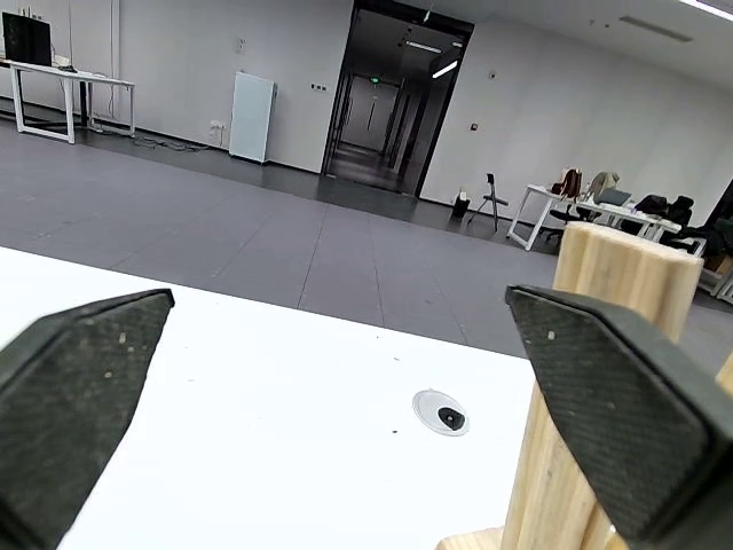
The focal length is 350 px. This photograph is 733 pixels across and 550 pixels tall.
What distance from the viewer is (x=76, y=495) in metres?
0.06

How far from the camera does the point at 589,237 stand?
11.9cm

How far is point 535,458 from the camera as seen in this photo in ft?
0.51

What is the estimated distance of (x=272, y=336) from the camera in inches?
16.34

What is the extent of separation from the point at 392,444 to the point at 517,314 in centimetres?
26.5

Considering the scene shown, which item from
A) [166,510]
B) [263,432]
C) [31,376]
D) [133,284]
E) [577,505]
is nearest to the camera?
[31,376]

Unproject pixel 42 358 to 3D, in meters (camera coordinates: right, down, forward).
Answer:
(-0.052, 0.011, 0.056)

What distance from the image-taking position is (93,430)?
2.72 inches

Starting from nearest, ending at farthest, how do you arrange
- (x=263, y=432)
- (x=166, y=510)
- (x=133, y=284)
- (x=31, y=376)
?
(x=31, y=376), (x=166, y=510), (x=263, y=432), (x=133, y=284)

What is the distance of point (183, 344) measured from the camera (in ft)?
1.21

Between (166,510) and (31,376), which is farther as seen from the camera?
(166,510)

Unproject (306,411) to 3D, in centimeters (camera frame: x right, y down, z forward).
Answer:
(-5.2, 11.7, 32.9)

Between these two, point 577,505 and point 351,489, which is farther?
point 351,489

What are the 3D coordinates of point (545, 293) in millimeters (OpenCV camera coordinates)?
(44, 1, 82)

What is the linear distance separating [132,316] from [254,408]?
262mm

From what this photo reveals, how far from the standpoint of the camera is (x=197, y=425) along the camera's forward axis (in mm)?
289

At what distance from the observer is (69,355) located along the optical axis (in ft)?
0.20

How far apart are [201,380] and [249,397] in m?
0.05

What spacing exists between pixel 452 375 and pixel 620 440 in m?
0.39

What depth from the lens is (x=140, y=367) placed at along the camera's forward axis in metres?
0.09

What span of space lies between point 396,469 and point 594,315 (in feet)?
0.90

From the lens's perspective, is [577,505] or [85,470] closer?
[85,470]

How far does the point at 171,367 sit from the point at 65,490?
0.31 meters
